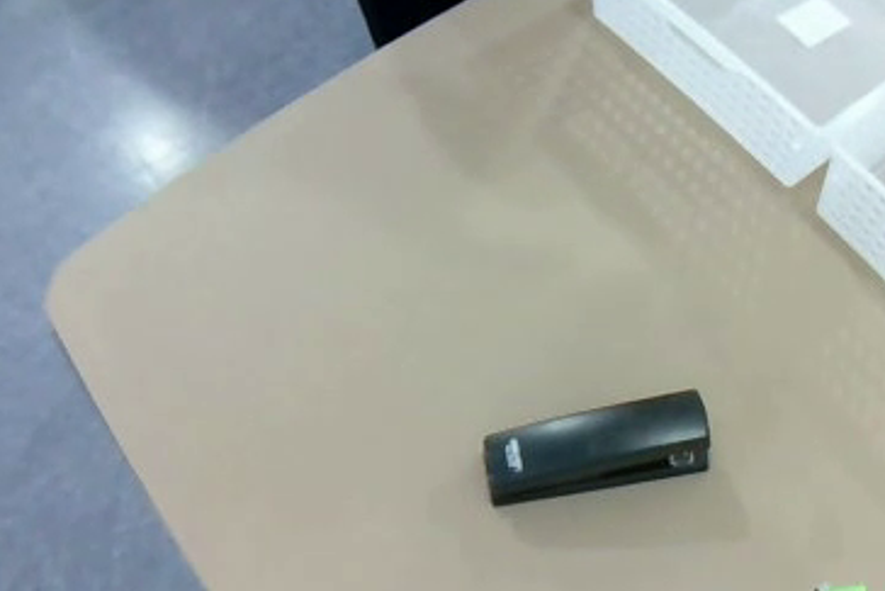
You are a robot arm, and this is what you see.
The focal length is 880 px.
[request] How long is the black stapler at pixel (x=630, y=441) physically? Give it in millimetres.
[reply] close to 113 millimetres
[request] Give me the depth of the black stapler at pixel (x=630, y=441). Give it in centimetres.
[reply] It's 43.3 centimetres away.
